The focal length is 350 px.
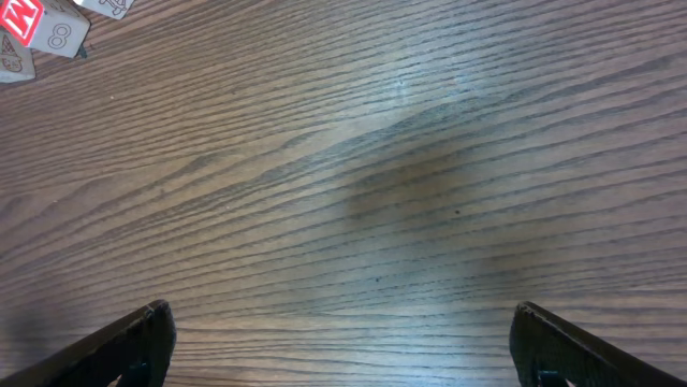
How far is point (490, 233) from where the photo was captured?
0.202 m

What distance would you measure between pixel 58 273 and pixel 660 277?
1.383 ft

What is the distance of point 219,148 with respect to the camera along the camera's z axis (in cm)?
23.4

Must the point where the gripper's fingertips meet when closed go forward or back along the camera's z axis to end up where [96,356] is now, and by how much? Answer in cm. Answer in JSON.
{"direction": "back", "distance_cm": 2.9}

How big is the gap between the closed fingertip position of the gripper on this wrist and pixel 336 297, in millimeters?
142

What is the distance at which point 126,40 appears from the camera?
23.7 centimetres

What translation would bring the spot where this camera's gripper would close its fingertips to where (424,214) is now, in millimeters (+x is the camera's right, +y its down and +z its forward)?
(51, -21, 115)

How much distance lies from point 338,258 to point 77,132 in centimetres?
21.7

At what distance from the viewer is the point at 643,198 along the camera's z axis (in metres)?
0.181

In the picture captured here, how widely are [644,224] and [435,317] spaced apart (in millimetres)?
125

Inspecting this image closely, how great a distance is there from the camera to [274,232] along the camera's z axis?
235mm

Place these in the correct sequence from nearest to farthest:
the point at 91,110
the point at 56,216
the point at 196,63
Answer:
1. the point at 196,63
2. the point at 91,110
3. the point at 56,216

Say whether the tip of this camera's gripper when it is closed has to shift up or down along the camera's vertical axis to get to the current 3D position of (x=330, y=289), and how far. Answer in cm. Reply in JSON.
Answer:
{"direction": "down", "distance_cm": 3.0}

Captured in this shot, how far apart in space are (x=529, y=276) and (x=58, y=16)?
353 mm

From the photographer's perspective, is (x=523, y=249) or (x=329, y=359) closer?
(x=523, y=249)

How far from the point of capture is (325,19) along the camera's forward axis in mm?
204

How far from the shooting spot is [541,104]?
7.29 inches

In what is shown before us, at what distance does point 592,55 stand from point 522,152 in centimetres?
5.7

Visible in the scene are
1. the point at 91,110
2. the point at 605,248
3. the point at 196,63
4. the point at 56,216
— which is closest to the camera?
the point at 605,248

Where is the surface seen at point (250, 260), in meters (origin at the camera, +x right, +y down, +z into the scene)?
(-0.063, 0.048, 0.243)

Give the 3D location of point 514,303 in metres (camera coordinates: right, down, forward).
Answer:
(0.104, 0.066, 0.206)

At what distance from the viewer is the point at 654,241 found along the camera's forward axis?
0.184m

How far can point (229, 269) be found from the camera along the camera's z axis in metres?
0.248

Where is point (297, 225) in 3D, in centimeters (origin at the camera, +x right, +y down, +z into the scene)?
(-2.8, 2.2, 23.0)

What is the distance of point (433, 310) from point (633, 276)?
0.110m

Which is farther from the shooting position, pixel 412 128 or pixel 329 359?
pixel 329 359

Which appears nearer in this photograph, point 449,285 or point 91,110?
point 449,285
